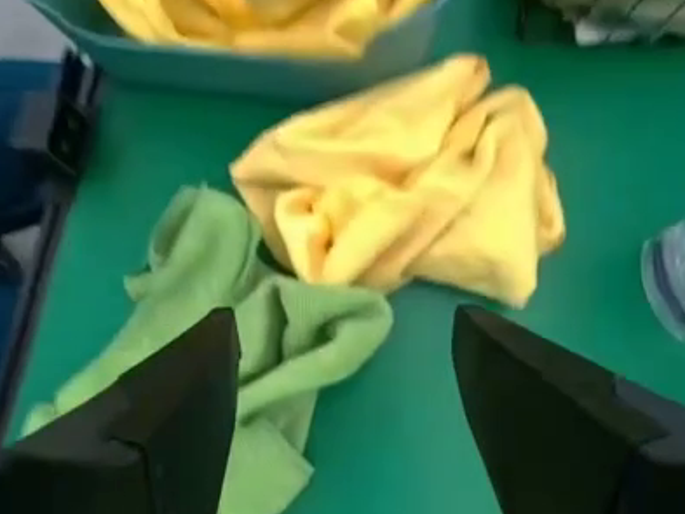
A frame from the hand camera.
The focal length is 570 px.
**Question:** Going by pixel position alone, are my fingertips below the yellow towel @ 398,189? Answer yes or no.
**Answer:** yes

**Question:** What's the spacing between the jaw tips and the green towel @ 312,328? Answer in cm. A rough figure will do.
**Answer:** 19

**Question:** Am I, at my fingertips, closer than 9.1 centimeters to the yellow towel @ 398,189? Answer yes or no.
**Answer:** no

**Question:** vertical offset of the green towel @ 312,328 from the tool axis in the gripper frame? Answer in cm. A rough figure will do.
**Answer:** 9 down

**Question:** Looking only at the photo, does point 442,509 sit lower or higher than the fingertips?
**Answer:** lower

